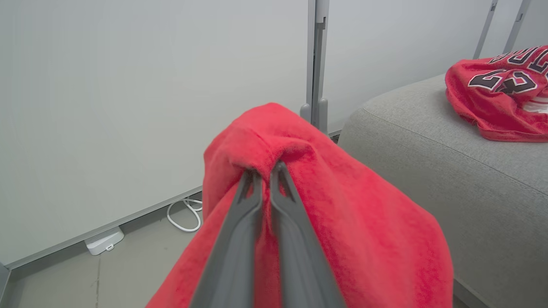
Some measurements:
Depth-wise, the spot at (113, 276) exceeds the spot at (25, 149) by 131 millimetres.
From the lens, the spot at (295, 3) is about 624 millimetres away.
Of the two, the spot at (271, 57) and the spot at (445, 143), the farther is the spot at (271, 57).
